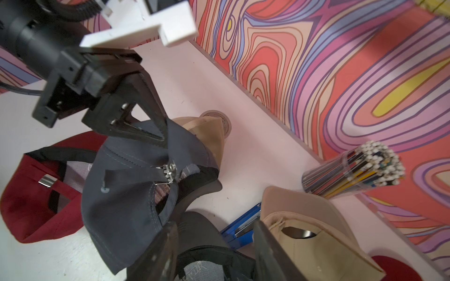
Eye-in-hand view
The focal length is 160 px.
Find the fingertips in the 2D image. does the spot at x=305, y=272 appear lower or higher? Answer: lower
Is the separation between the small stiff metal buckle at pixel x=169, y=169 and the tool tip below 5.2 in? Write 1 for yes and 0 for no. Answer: 1
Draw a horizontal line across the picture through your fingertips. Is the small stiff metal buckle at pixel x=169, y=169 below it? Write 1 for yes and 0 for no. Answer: 0
